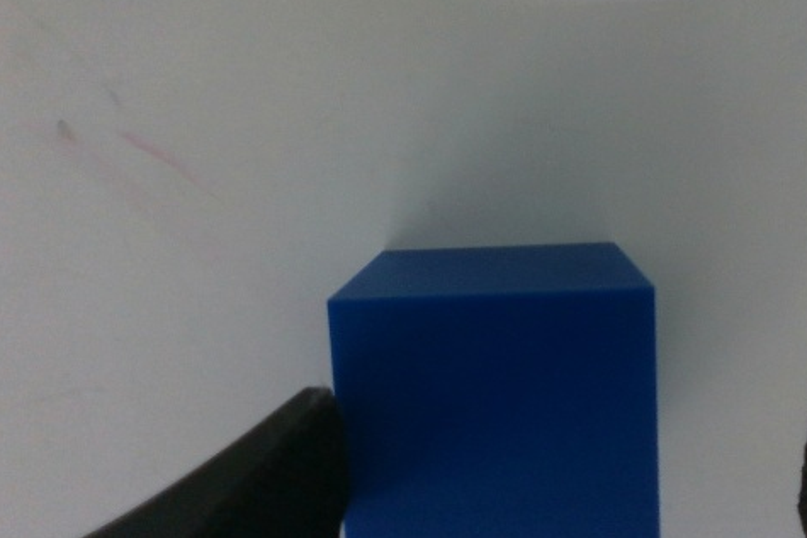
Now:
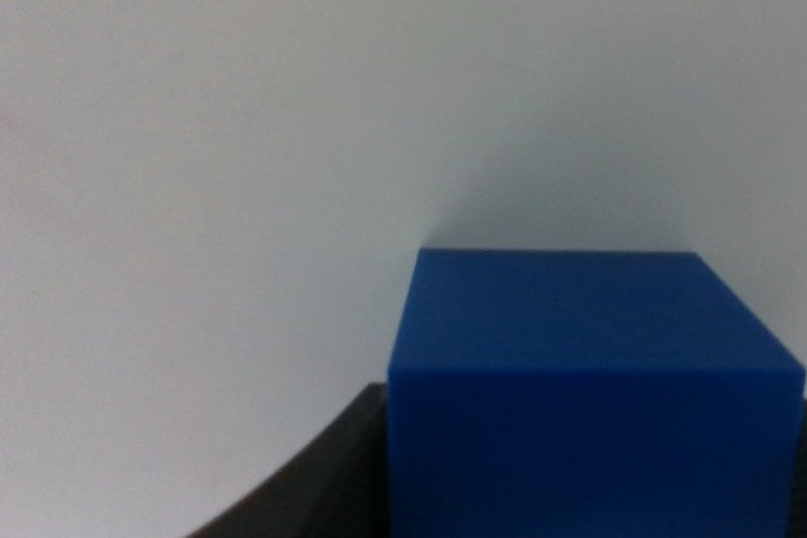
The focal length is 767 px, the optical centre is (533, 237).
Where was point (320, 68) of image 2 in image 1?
[381, 124]
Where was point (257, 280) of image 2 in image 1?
[317, 311]
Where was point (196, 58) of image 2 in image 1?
[278, 116]
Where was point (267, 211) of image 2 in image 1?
[330, 248]
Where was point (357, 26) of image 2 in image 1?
[414, 89]
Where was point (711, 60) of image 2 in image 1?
[715, 116]
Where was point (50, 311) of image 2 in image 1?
[133, 338]
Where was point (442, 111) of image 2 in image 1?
[484, 160]
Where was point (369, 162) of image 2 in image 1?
[420, 204]
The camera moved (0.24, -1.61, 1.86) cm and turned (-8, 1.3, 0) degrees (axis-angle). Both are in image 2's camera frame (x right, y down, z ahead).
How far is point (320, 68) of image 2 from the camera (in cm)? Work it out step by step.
Match in image 1: (381, 124)
Lens distortion: small
Without the rotation = (381, 124) rotated by (8, -1.3, 0) degrees = (358, 11)
Shift in y = 11 − 68 = -57 px
Pixels from centre = 11 − 237 = -226 px
Depth = (focal length × move down − pixels from centre × move ahead) ÷ shift = (767 × (-1.61) − (-226) × 1.86) ÷ (-57) = (-1234.87 − (-420.36)) ÷ (-57) = -814.51 ÷ (-57) = 14.3 cm
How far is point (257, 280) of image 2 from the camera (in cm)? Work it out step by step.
Match in image 1: (317, 311)
Lens distortion: small
Without the rotation = (317, 311) rotated by (8, -1.3, 0) degrees = (299, 204)
Shift in y = 204 − 280 = -76 px
Pixels from centre = 204 − 237 = -33 px
Depth = (focal length × move down − pixels from centre × move ahead) ÷ shift = (767 × (-1.61) − (-33) × 1.86) ÷ (-76) = (-1234.87 − (-61.38)) ÷ (-76) = -1173.49 ÷ (-76) = 15.4 cm
